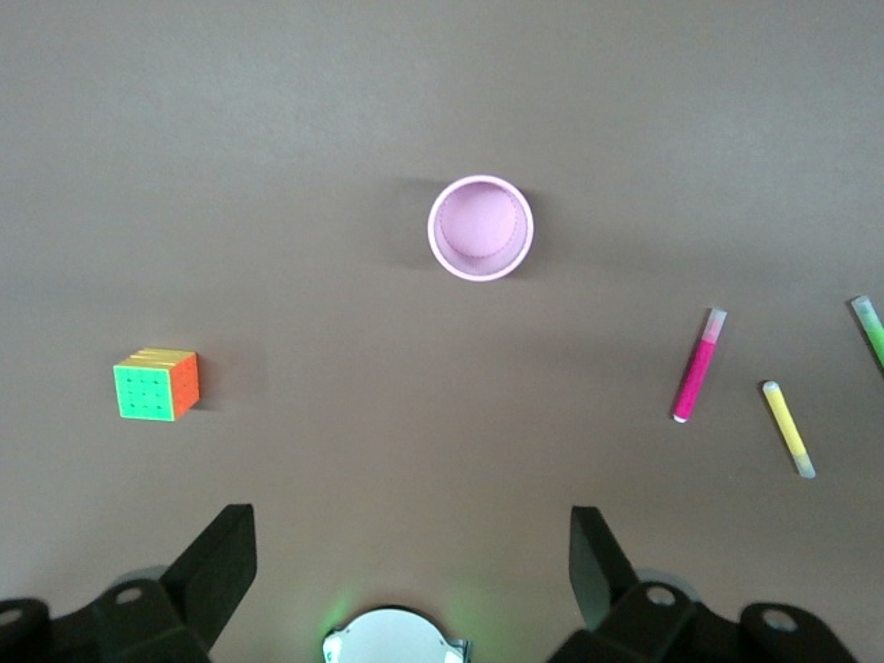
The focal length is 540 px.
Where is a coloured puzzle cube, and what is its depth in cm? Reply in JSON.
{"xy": [158, 380], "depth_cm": 55.5}
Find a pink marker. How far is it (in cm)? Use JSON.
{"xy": [700, 359], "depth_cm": 57.9}
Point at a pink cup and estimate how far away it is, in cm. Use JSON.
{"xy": [479, 228], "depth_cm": 54.9}
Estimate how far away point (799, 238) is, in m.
0.544
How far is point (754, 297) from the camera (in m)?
0.565
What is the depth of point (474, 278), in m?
0.474
